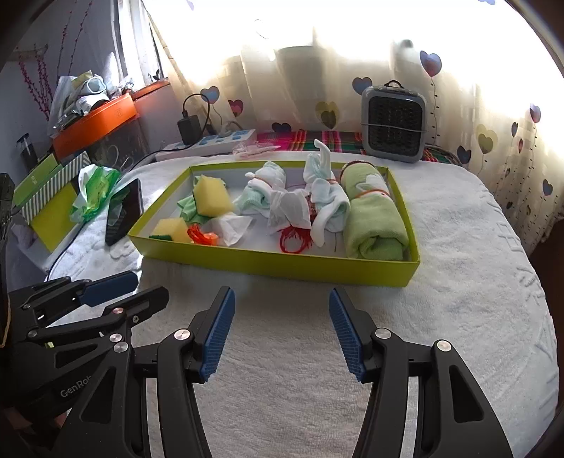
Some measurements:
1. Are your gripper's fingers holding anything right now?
No, they are open and empty.
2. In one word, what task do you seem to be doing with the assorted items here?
Sorting
3. What distance separates point x=291, y=283 from the curtain at x=352, y=63?
The Euclidean distance from point x=291, y=283 to the curtain at x=352, y=63 measures 43.8 cm.
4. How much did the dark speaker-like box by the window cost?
Can't tell from the photo.
